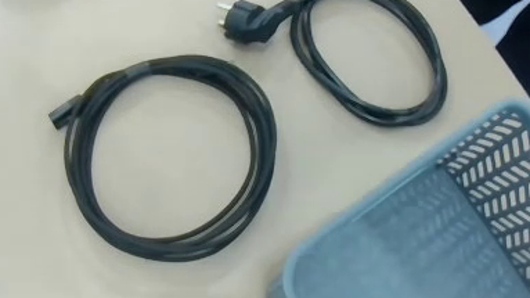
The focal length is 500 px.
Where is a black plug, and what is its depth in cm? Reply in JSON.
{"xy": [249, 22], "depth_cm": 43.6}
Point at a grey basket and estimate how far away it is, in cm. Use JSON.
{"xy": [476, 279], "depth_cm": 43.2}
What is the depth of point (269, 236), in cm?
40.8
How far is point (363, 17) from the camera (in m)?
0.46
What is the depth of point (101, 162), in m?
0.41
